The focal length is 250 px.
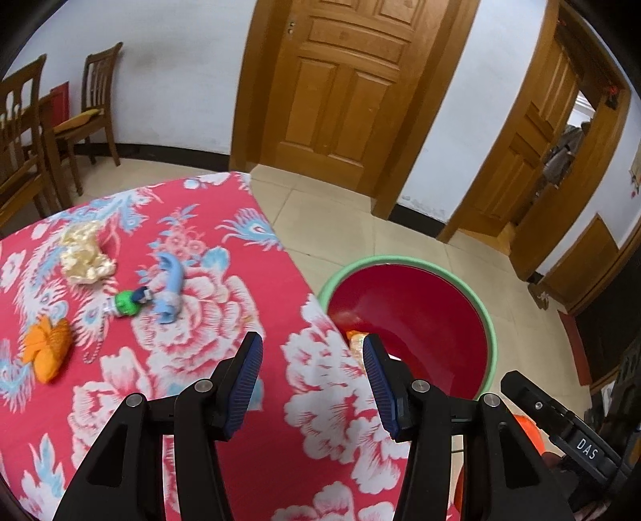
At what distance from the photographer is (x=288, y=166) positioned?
1.473 m

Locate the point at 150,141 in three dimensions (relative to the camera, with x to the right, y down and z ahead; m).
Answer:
(-1.092, -0.883, 1.202)

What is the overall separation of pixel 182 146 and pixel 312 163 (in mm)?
845

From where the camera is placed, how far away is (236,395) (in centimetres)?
7.8

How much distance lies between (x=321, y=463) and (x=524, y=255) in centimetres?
218.0

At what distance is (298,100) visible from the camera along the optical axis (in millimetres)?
1154

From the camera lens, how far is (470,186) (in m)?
1.118

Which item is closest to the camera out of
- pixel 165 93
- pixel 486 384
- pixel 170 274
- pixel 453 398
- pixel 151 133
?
pixel 453 398

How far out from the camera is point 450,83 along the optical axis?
757 millimetres

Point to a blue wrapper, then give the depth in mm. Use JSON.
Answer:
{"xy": [171, 288], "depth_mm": 179}

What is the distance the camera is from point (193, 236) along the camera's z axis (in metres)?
0.246

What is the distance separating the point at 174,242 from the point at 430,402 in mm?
263

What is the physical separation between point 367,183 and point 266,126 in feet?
2.368

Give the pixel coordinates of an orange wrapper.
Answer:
(48,348)

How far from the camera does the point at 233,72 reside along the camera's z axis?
0.893m

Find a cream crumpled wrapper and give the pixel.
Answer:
(85, 253)

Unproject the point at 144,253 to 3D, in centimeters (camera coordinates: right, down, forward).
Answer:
(-17.9, -2.2, 21.4)

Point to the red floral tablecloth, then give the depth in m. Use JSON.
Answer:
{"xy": [192, 360], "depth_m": 0.165}

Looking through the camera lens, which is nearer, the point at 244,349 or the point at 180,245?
the point at 244,349

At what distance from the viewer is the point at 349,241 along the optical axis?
1.194 m

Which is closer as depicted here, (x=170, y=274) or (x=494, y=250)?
(x=170, y=274)
